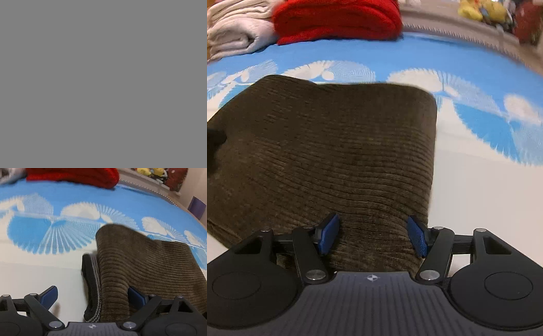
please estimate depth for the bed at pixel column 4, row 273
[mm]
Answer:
In this image, the depth of the bed at pixel column 4, row 273 is roughly 172mm.
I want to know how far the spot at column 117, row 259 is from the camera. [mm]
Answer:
The camera's distance to the spot at column 117, row 259 comes out to 167mm.
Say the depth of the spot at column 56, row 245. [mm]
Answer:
By my estimate, the spot at column 56, row 245 is 260mm from the camera.
